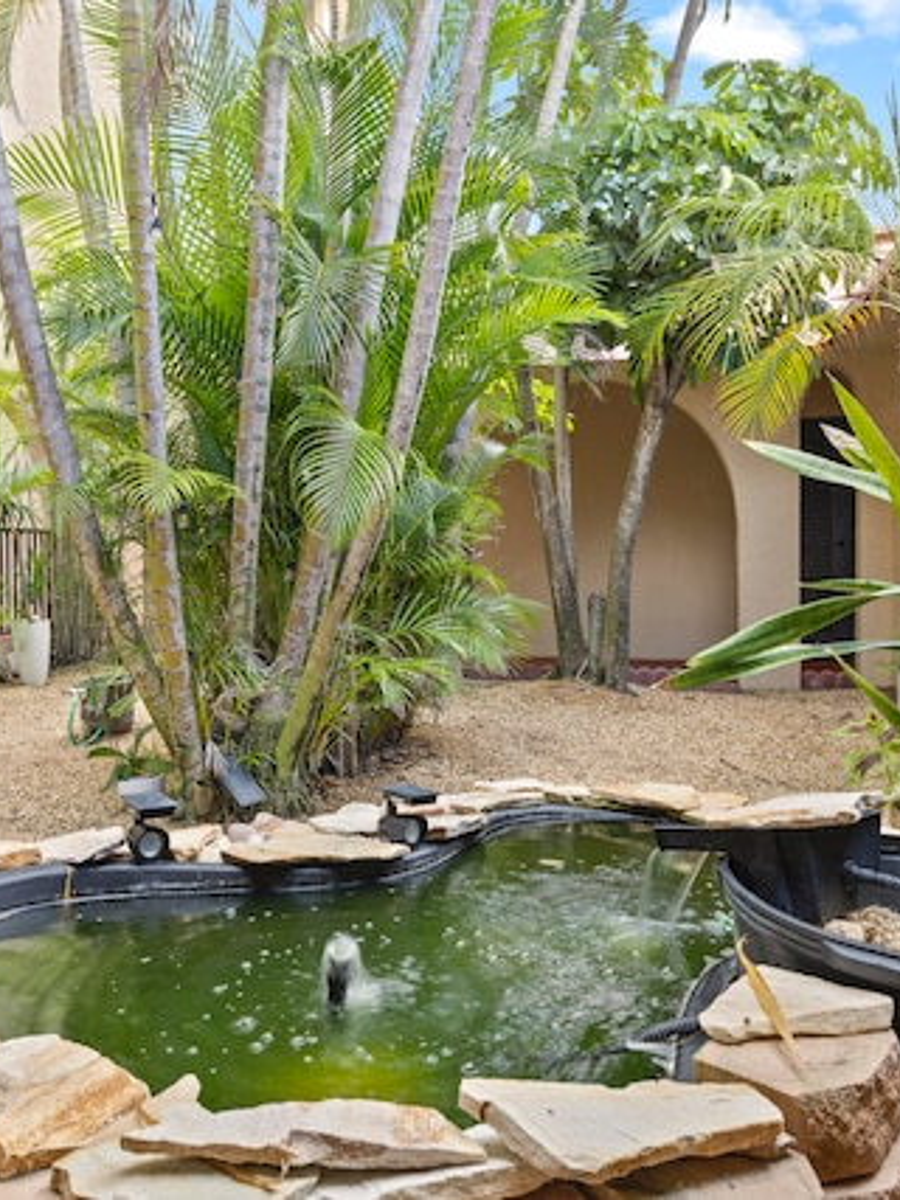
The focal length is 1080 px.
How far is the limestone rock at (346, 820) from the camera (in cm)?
407.4
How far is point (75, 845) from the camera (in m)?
3.54
